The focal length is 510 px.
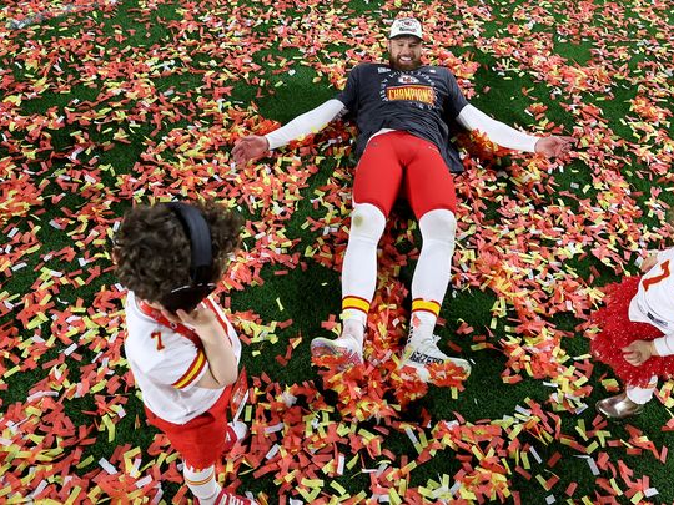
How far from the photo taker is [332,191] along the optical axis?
5085 mm

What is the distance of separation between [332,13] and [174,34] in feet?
7.36

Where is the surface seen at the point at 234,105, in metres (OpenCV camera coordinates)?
(-1.16, -1.68, 5.94)

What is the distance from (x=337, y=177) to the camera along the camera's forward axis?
17.1ft

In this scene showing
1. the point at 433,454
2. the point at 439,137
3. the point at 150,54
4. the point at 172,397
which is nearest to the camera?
the point at 172,397

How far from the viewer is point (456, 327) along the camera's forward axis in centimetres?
409

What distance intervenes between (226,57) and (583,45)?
508 cm

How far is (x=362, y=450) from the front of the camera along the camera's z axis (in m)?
3.40

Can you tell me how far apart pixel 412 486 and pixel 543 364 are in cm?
139

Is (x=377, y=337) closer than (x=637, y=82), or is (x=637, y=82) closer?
(x=377, y=337)

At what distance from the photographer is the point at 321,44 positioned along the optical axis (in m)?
6.88

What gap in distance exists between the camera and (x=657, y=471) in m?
3.30

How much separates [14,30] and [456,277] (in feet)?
20.9

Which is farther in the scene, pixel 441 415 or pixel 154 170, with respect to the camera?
pixel 154 170

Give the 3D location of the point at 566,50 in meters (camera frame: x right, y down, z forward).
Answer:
(3.30, -2.91, 7.06)

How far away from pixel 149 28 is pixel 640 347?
22.5ft

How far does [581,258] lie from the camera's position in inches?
179

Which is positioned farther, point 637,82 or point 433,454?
point 637,82

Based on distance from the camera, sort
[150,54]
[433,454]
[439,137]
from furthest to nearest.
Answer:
[150,54] > [439,137] > [433,454]

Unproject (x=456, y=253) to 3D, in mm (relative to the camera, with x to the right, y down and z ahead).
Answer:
(1090, 12, 4555)

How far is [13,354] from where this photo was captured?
151 inches

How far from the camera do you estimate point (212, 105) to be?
5866mm

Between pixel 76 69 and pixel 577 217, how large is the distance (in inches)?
231
